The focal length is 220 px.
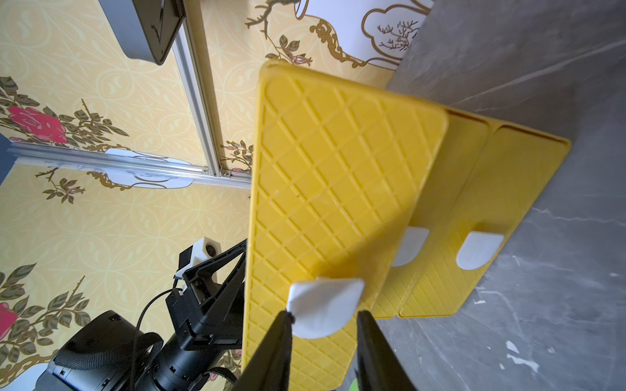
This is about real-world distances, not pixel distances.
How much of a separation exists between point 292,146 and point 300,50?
43.4 cm

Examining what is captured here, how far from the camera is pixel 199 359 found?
0.727 feet

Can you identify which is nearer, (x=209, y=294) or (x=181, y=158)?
(x=209, y=294)

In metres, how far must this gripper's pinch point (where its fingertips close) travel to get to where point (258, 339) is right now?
0.054

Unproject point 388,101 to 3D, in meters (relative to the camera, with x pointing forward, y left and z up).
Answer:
(0.079, -0.025, 0.032)

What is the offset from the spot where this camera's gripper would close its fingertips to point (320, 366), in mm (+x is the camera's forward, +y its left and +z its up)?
(49, 1, -54)

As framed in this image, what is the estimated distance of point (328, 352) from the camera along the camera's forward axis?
0.457 feet

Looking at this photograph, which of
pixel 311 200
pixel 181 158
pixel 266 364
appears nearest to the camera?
pixel 266 364

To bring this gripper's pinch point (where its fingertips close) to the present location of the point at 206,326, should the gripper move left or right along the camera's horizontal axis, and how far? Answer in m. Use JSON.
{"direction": "left", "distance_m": 0.104}

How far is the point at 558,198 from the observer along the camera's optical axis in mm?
169

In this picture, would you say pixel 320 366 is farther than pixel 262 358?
Yes

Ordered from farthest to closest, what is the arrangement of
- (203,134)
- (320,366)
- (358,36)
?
(203,134) → (358,36) → (320,366)

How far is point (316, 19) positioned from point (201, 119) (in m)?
0.341

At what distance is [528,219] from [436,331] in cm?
15.9

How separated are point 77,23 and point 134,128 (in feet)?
0.830

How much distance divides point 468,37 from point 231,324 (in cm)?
40.8

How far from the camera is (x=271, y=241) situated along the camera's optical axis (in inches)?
4.02

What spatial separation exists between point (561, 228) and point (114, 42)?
691mm

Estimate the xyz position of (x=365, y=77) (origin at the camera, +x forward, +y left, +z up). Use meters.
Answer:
(0.486, -0.102, 0.244)

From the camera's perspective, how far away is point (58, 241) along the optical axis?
0.600m

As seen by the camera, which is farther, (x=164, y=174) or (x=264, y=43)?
(x=164, y=174)

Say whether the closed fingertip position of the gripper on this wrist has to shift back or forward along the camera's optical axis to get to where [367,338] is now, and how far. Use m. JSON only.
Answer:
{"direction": "back", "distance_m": 0.018}

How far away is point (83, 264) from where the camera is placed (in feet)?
1.956

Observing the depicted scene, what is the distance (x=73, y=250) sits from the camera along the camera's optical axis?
60.2cm

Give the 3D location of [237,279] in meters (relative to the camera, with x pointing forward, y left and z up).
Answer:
(0.224, 0.084, -0.079)

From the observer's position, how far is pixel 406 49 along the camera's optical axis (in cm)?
43.2

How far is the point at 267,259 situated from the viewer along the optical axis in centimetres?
10.6
